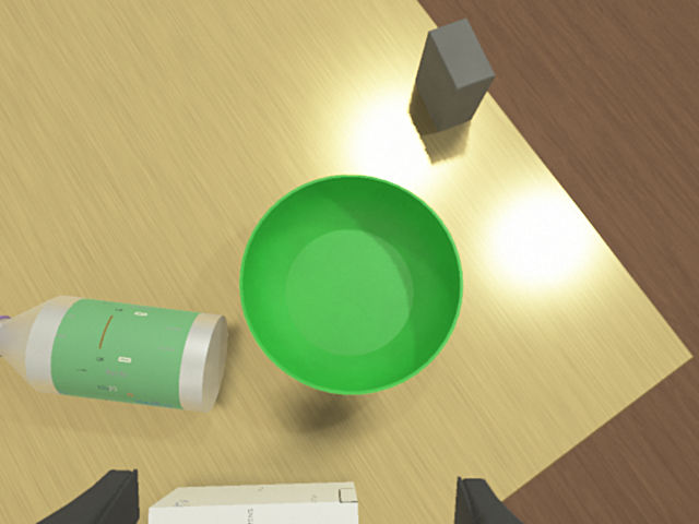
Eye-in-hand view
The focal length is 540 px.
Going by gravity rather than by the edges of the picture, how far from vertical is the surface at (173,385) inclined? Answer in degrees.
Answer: Approximately 58°
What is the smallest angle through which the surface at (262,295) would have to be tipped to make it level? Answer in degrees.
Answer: Approximately 53°
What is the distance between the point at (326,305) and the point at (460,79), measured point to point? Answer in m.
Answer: Approximately 0.20 metres
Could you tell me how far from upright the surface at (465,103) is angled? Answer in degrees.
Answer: Approximately 0°
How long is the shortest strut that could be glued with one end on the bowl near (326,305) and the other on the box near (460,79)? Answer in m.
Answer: Approximately 0.08 metres
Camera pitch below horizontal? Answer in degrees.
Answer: Approximately 78°
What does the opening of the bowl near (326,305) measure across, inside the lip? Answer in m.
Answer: Approximately 0.15 metres
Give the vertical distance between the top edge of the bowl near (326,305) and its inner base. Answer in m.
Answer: Approximately 0.05 metres
